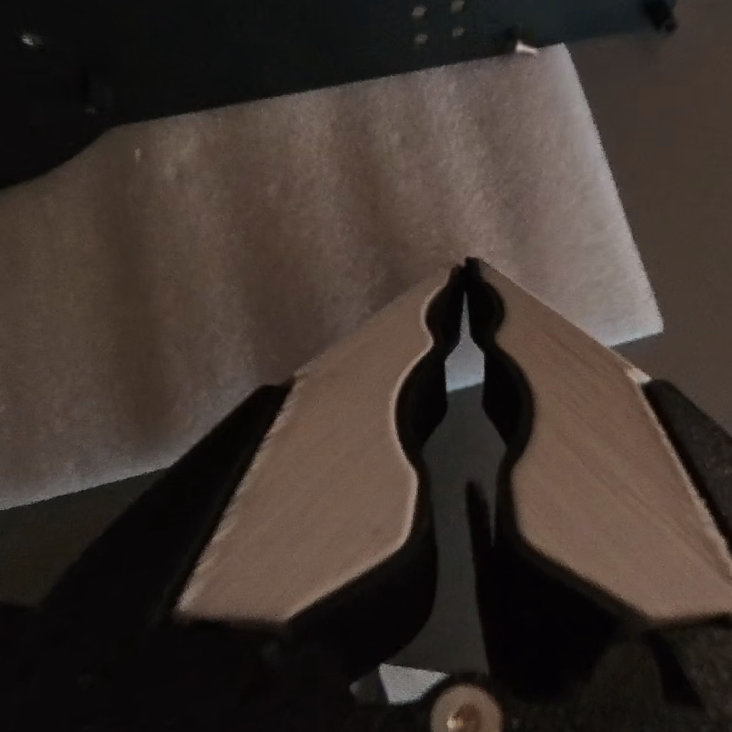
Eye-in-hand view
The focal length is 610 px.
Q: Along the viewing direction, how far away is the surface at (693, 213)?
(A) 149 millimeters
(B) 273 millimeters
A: (A)
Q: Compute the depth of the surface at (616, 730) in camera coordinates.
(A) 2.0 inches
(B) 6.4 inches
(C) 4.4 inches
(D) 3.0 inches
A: (A)
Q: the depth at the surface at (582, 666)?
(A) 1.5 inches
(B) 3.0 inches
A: (B)
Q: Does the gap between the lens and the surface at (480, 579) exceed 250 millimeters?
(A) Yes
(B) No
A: (B)
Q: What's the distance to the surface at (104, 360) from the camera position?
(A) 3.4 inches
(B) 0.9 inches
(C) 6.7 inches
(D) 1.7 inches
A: (C)
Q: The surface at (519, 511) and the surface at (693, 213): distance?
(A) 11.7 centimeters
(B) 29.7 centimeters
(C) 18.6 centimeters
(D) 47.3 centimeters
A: (A)
